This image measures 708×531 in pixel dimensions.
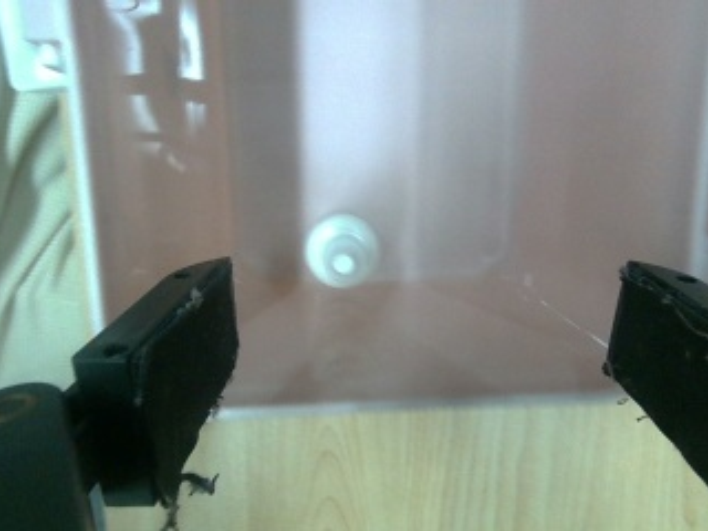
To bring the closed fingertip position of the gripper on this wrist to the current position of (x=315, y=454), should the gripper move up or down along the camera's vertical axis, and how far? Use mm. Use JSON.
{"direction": "down", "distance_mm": 100}

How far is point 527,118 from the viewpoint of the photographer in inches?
9.12

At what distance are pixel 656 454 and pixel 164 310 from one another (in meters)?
0.311

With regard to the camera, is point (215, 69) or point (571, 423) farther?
point (571, 423)

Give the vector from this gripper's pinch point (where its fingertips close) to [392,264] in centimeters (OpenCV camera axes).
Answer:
(0.6, -0.7, 13.7)

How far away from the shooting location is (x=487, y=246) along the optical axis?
0.248m

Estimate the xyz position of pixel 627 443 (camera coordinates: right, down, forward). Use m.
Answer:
(0.162, 0.106, 0.276)

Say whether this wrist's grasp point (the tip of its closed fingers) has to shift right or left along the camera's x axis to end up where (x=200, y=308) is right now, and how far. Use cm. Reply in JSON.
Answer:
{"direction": "left", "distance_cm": 4.0}

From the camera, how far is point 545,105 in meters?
0.227

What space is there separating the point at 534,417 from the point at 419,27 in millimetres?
217

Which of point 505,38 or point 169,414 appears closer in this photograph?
point 169,414

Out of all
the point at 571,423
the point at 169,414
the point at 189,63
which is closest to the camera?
the point at 169,414

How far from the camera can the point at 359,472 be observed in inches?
10.82

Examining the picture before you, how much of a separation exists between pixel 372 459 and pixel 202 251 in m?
0.149

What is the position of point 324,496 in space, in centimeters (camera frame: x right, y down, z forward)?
(-1.7, 13.3, 27.7)

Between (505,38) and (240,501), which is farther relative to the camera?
(240,501)

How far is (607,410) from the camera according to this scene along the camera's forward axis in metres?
0.272

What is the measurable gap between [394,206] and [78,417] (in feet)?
0.636

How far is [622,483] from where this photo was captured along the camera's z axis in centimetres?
28.2

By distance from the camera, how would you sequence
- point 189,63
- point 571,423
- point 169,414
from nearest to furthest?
point 169,414, point 189,63, point 571,423

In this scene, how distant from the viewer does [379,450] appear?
0.273 metres

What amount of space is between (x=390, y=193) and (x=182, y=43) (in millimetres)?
118

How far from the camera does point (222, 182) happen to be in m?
0.236

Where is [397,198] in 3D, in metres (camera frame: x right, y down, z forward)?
(0.022, -0.034, 0.242)

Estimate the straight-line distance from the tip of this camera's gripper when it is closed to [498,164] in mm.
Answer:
152

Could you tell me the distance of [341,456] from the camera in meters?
0.273

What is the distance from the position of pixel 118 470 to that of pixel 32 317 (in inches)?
10.67
